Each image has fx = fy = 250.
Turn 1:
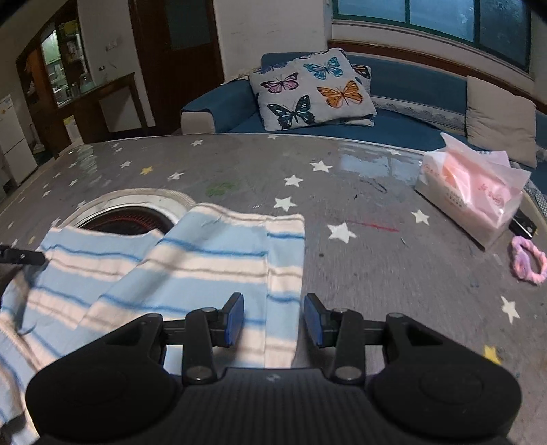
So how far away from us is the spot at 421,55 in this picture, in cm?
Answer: 119.6 centimetres.
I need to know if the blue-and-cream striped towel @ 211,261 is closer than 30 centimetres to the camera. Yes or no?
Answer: Yes.
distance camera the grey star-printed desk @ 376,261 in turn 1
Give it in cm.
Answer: 21.1 centimetres.
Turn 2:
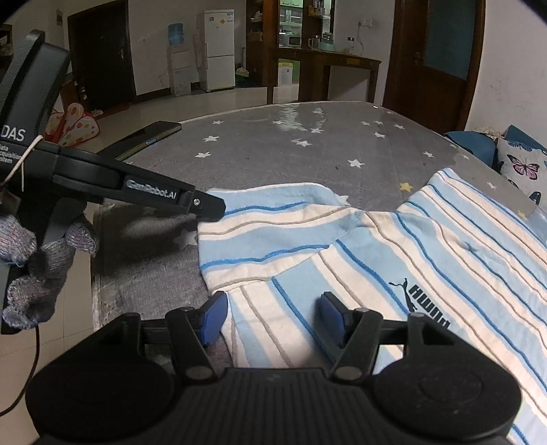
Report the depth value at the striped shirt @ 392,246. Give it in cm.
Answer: 19.4 centimetres.
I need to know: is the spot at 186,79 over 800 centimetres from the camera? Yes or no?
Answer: No.
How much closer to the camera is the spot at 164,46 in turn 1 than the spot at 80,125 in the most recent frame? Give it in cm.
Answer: 36.8 centimetres.
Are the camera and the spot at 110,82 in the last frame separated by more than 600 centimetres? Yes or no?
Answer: No.
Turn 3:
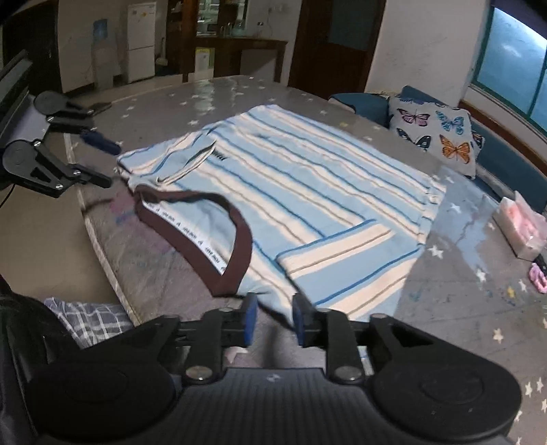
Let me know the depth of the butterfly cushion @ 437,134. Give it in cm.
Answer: 119.4 centimetres.
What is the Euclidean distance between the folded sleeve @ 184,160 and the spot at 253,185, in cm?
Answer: 11.1 centimetres.
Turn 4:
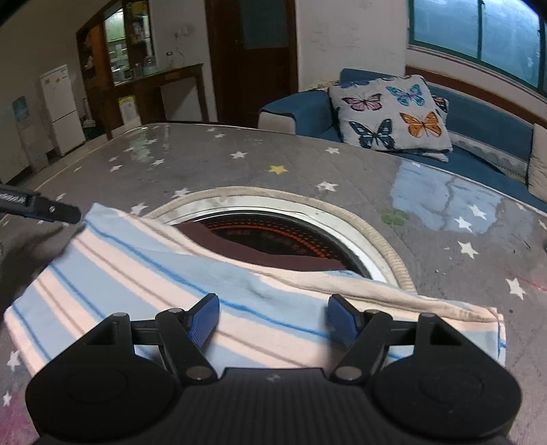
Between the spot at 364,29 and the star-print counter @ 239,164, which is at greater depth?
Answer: The spot at 364,29.
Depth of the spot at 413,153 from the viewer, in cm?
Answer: 107.8 centimetres.
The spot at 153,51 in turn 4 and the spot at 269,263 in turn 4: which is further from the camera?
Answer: The spot at 153,51 in turn 4.
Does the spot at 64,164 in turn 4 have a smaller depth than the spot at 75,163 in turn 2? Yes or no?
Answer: No.
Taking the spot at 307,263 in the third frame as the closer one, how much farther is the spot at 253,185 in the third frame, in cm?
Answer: 8.0 centimetres.
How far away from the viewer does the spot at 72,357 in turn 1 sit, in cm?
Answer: 5.0 centimetres.
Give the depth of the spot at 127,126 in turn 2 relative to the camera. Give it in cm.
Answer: 256.5 centimetres.
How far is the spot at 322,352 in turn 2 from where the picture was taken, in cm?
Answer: 14.1 centimetres.
